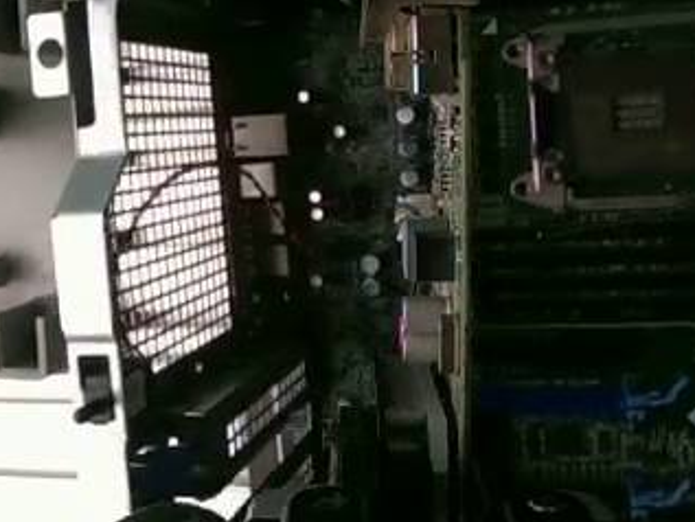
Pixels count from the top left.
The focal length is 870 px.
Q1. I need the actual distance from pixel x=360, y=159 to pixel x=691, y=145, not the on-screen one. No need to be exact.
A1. 13 cm.

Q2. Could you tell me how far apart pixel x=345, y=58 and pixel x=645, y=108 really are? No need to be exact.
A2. 13 cm.

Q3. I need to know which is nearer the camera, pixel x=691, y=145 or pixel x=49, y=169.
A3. Pixel x=691, y=145.

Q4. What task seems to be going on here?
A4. It looks like someone is working on or assembling computer hardware, though the exact step isn't clear.

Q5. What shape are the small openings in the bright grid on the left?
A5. They are roughly rectangular.

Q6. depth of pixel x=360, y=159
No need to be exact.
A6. 37 cm.

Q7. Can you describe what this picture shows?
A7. It is a dim close-up of computer hardware, with a circuit board and its connectors beside a pale metal frame and a bright grid-like vent.

